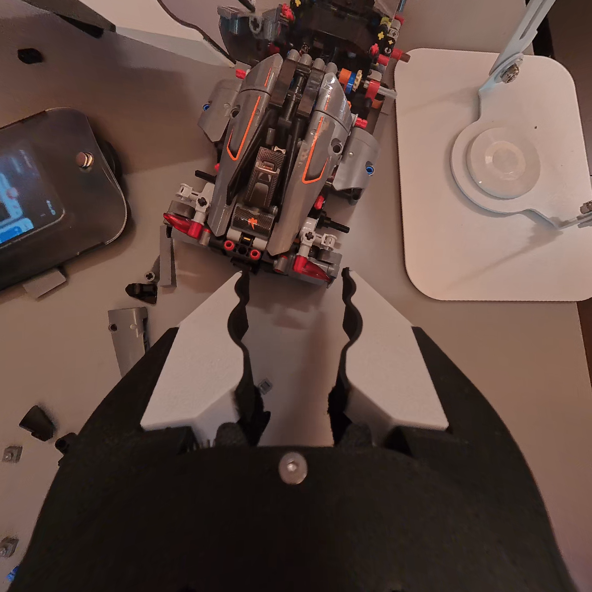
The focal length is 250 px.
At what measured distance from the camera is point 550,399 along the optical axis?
0.627 feet

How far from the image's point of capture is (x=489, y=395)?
189 mm

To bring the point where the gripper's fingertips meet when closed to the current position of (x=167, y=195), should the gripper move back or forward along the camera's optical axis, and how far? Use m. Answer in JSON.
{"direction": "forward", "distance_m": 0.042}

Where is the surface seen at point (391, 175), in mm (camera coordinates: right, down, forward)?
(80, -101, 209)

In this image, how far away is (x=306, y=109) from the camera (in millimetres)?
138

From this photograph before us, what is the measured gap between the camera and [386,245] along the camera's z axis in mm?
200

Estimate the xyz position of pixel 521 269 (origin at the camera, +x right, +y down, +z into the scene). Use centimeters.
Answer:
(18.2, -2.2, 20.1)

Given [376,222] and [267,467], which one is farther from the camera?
[376,222]

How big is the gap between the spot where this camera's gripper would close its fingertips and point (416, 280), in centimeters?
10.3

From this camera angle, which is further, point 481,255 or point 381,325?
point 481,255

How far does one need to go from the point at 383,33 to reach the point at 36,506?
1.303ft

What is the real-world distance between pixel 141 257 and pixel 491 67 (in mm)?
344

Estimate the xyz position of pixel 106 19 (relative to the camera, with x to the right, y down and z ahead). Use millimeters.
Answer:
(-98, -142, 128)

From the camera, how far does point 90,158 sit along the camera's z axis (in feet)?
0.560

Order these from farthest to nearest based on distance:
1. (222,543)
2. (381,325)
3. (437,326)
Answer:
(437,326) → (381,325) → (222,543)

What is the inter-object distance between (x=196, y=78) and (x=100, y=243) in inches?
6.28

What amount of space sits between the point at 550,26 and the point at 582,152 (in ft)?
0.446

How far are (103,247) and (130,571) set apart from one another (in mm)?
204

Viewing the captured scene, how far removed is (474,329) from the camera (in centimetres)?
19.5

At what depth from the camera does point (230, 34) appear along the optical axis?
178 mm

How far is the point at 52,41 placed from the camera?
20.4cm

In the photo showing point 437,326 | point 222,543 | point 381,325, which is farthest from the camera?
point 437,326

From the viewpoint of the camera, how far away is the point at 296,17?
0.573 feet

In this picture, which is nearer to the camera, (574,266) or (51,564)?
(51,564)

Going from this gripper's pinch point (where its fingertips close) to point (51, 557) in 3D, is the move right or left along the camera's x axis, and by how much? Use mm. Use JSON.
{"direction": "left", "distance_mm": 41}

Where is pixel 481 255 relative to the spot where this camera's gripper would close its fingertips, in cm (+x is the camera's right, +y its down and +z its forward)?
(14.9, -1.8, 4.8)
